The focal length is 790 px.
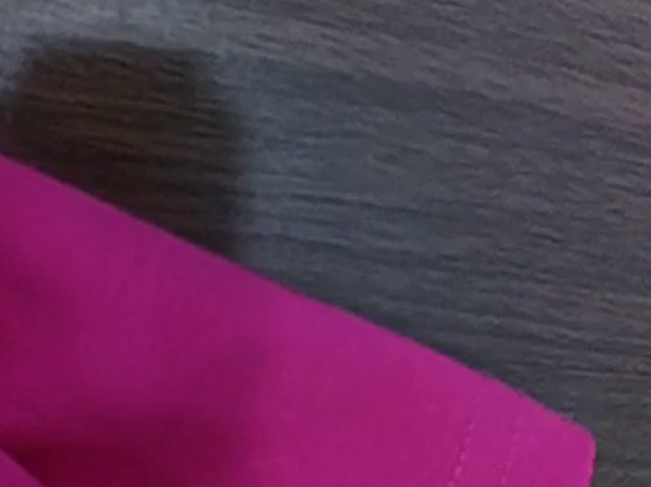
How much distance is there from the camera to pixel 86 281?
93 millimetres

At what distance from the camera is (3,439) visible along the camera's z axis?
0.092 meters

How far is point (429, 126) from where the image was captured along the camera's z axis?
11.2cm

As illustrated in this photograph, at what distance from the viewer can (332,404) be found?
0.106 metres

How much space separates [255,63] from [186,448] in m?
0.052

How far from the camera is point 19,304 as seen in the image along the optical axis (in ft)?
0.298

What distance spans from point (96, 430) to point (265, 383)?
2.3 cm

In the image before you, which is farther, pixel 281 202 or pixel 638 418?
pixel 638 418

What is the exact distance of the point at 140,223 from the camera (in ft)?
0.319

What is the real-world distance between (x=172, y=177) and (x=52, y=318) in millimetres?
24

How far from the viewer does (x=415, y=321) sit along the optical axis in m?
0.113

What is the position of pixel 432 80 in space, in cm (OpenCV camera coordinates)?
(1.5, -2.4, 11.2)

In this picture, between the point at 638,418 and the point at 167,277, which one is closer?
the point at 167,277

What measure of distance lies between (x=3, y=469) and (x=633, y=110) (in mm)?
109

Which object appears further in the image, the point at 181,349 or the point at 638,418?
the point at 638,418

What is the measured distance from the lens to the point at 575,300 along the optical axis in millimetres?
122

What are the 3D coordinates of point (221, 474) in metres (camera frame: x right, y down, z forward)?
(-0.014, 0.031, 0.102)

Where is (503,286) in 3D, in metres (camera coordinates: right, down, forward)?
(0.027, 0.006, 0.117)

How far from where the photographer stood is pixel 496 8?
0.375 ft

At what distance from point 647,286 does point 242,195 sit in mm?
70
